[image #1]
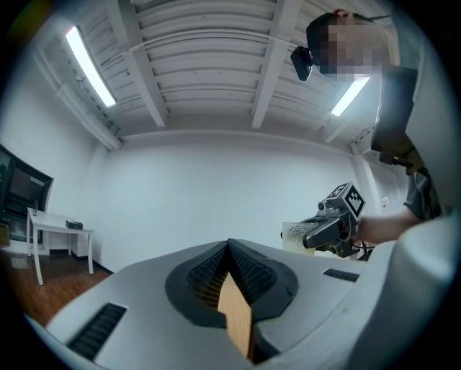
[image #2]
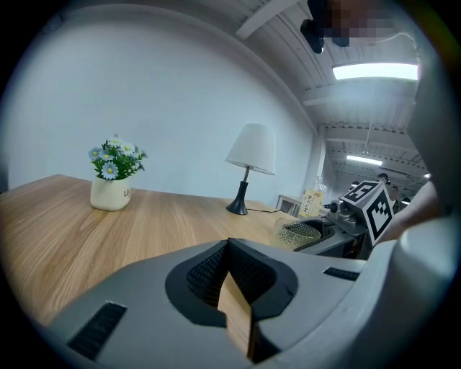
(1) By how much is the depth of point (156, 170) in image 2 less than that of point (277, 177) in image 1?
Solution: 1.9 feet
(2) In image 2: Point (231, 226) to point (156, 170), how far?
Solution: 2.4 feet
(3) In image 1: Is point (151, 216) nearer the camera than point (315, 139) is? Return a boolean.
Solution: true
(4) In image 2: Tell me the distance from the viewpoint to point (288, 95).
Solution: 3.9 feet
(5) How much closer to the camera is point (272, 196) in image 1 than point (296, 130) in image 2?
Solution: 0.9 feet
